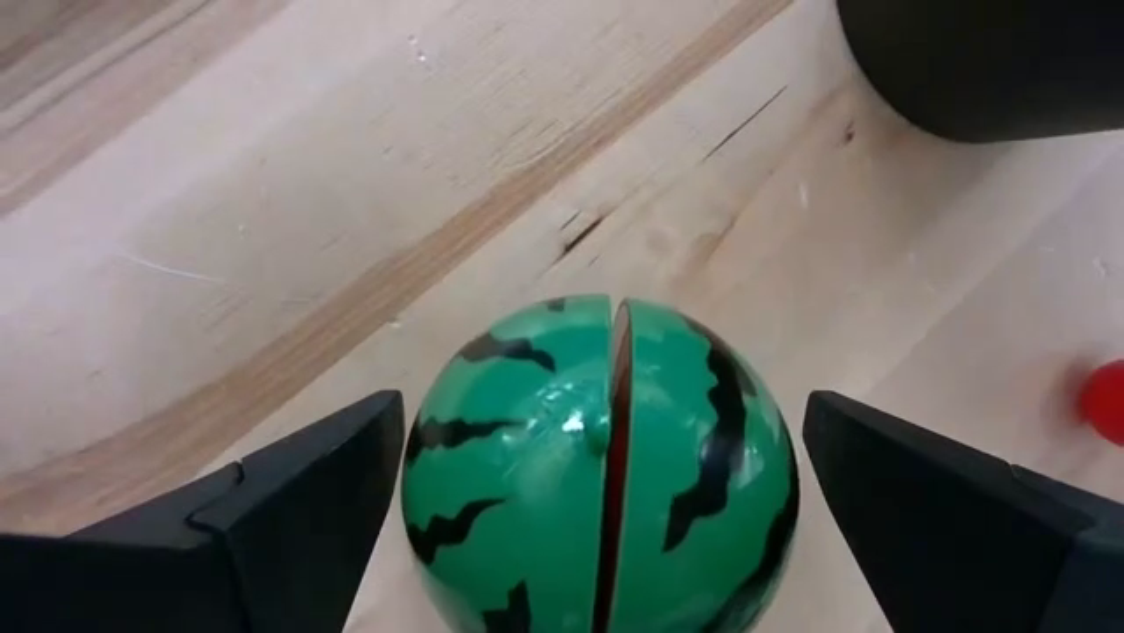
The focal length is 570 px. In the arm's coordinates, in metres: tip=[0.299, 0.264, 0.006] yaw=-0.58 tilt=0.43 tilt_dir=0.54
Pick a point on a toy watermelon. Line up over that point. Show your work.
Toy watermelon: at (606, 465)
Going straight down, the gripper lands at: (618, 420)
Error right in the picture ≈ -0.011 m
Error up in the picture ≈ -0.001 m
Picture right, in the arm's axes = (cos(yaw), sin(yaw)) = (cos(-0.58), sin(-0.58)) = (0.836, -0.548)
Picture up, in the arm's axes = (-sin(yaw), cos(yaw)) = (0.548, 0.836)
Move = error right × picture right + error up × picture up = -0.011 × (0.836, -0.548) + (-0.001) × (0.548, 0.836) = (-0.010, 0.005) m
Target = tip + move = (0.299, 0.264) + (-0.010, 0.005) = (0.289, 0.269) m
Distance to move = √((-0.010)² + 0.005²) = 0.011 m
Already lined up (within 0.02 m)? 0.011 < 0.02, so yes
